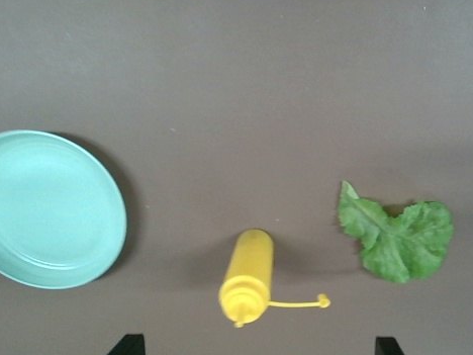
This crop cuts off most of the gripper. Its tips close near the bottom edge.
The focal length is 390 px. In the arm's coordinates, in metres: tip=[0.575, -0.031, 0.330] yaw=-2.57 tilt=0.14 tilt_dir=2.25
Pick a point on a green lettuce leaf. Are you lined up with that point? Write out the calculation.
Green lettuce leaf: at (404, 246)
Spot straight below the gripper: (273, 183)
Gap right in the picture ≈ 0.166 m
Gap up in the picture ≈ -0.083 m
Picture right, in the arm's axes = (cos(yaw), sin(yaw)) = (cos(-2.57), sin(-2.57)) = (-0.841, -0.541)
Picture up, in the arm's axes = (-sin(yaw), cos(yaw)) = (0.541, -0.841)
Move = gap right · picture right + gap up · picture up = 0.166 · (-0.841, -0.541) + (-0.083) · (0.541, -0.841) = (-0.185, -0.020) m
Target = tip + move = (0.575, -0.031) + (-0.185, -0.020) = (0.390, -0.051) m
Distance to move = √((-0.185)² + (-0.020)²) = 0.186 m
Lined up (within 0.02 m)? 0.186 ≥ 0.02, so no
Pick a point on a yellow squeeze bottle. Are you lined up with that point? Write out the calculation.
Yellow squeeze bottle: at (245, 291)
Spot straight below the gripper: (273, 183)
Gap right in the picture ≈ -0.026 m
Gap up in the picture ≈ -0.071 m
Picture right, in the arm's axes = (cos(yaw), sin(yaw)) = (cos(-2.57), sin(-2.57)) = (-0.841, -0.541)
Picture up, in the arm's axes = (-sin(yaw), cos(yaw)) = (0.541, -0.841)
Move = gap right · picture right + gap up · picture up = -0.026 · (-0.841, -0.541) + (-0.071) · (0.541, -0.841) = (-0.017, 0.074) m
Target = tip + move = (0.575, -0.031) + (-0.017, 0.074) = (0.558, 0.043) m
Distance to move = √((-0.017)² + 0.074²) = 0.076 m
Lined up (within 0.02 m)? 0.076 ≥ 0.02, so no
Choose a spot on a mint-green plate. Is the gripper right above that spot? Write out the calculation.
Mint-green plate: at (45, 220)
Spot straight below the gripper: (273, 183)
Gap right in the picture ≈ -0.286 m
Gap up in the picture ≈ -0.041 m
Picture right, in the arm's axes = (cos(yaw), sin(yaw)) = (cos(-2.57), sin(-2.57)) = (-0.841, -0.541)
Picture up, in the arm's axes = (-sin(yaw), cos(yaw)) = (0.541, -0.841)
Move = gap right · picture right + gap up · picture up = -0.286 · (-0.841, -0.541) + (-0.041) · (0.541, -0.841) = (0.218, 0.189) m
Target = tip + move = (0.575, -0.031) + (0.218, 0.189) = (0.793, 0.158) m
Distance to move = √(0.218² + 0.189²) = 0.289 m
Lined up (within 0.02 m)? 0.289 ≥ 0.02, so no
